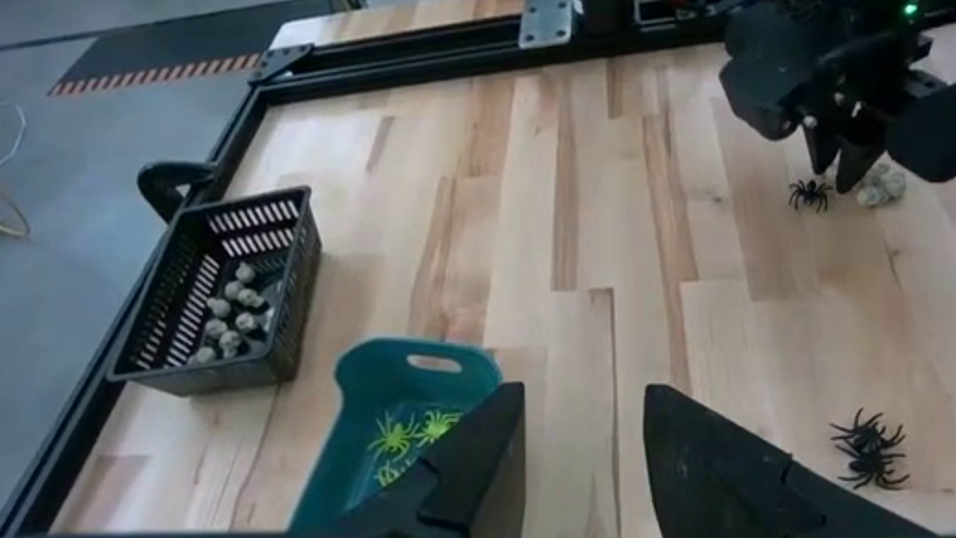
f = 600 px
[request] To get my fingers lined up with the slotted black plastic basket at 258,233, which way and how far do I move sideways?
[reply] Left: 9.0 inches.
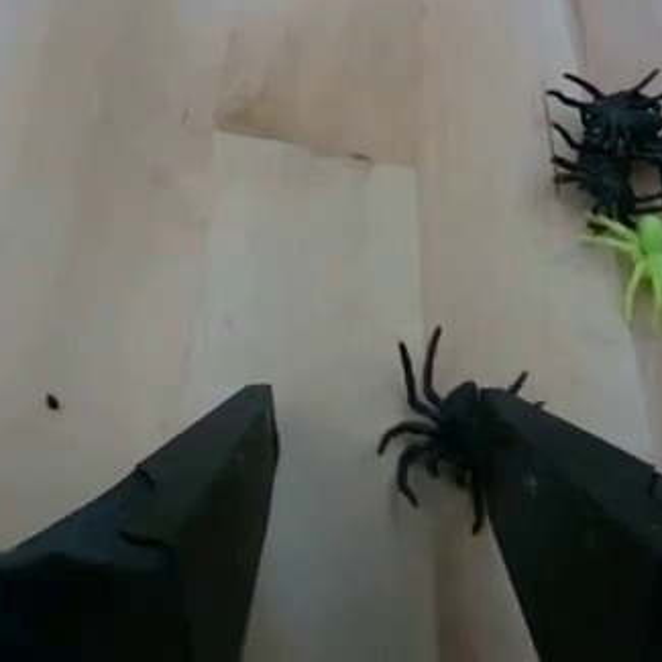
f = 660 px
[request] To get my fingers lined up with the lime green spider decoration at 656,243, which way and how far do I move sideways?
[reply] Right: 2.4 inches.
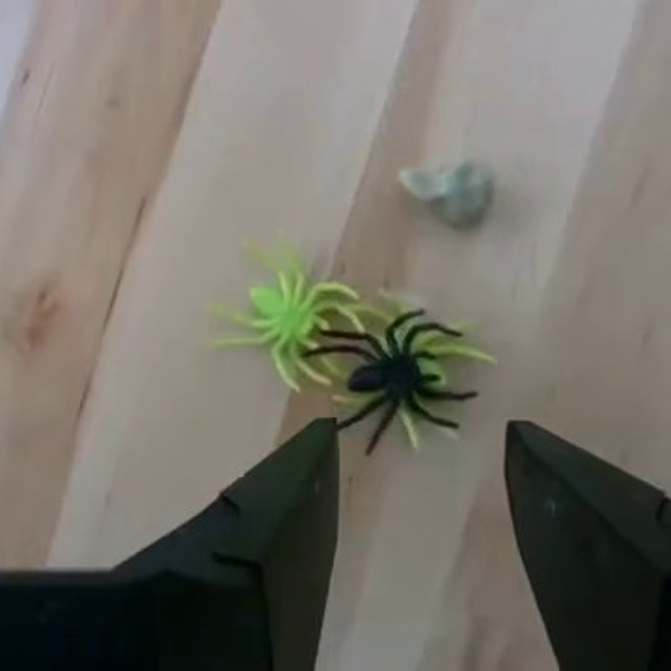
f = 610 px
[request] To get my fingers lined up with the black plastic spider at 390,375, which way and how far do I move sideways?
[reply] Left: 0.2 inches.
